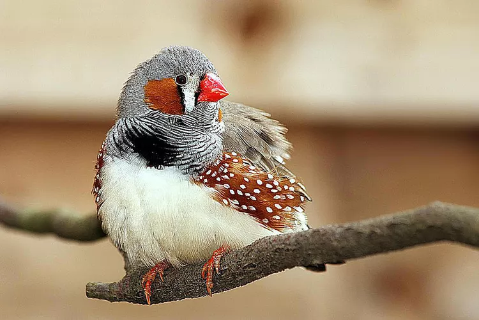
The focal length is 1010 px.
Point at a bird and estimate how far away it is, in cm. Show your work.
Location: (191, 170)
Opposite edges: (153, 57), (211, 295)
Apparent span = sqrt((211 - 153)^2 + (295 - 57)^2) = 245 px
Actual span ≈ 7.3 cm
Distance from the camera = focal length * actual span / apparent span = 1010 * 7.3 / 245 = 30.1 cm
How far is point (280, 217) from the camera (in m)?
0.314
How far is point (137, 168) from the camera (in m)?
0.300
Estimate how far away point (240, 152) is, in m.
0.311
